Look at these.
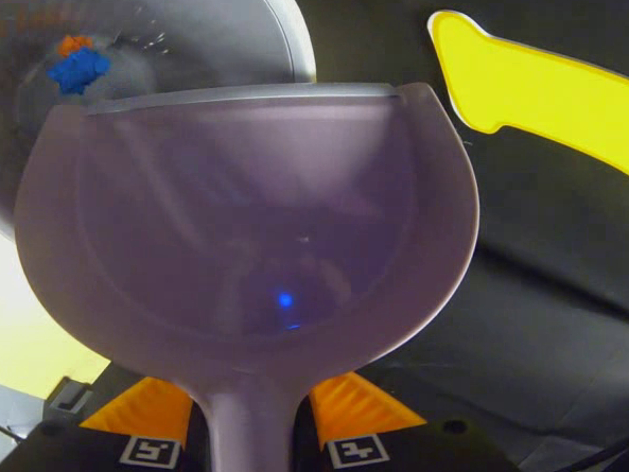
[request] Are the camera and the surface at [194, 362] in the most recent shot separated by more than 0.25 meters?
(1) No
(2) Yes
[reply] 1
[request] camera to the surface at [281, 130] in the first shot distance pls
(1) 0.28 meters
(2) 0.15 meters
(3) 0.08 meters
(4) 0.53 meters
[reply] 2
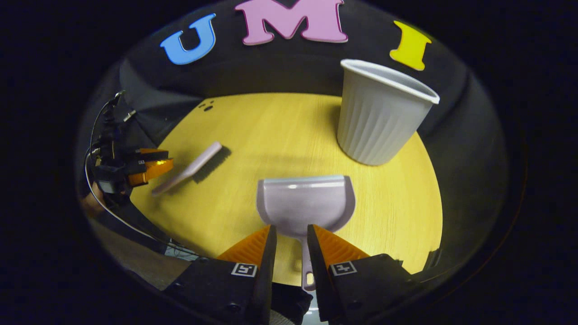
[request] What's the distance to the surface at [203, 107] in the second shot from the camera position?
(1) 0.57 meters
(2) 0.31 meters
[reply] 1
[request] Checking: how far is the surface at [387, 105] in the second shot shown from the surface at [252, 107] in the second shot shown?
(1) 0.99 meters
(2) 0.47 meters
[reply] 2
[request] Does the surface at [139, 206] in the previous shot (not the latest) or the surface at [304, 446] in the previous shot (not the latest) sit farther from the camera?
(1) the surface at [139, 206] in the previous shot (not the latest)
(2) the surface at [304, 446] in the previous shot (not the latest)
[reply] 1
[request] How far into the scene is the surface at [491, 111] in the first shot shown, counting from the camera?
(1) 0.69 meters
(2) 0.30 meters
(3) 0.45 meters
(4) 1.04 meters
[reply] 2
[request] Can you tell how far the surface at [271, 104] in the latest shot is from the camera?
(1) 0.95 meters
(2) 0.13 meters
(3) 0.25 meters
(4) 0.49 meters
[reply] 4
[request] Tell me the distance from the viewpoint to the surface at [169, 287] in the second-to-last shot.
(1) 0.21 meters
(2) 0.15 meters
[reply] 2
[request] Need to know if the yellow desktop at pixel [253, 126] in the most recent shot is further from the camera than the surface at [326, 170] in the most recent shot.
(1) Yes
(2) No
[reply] 1
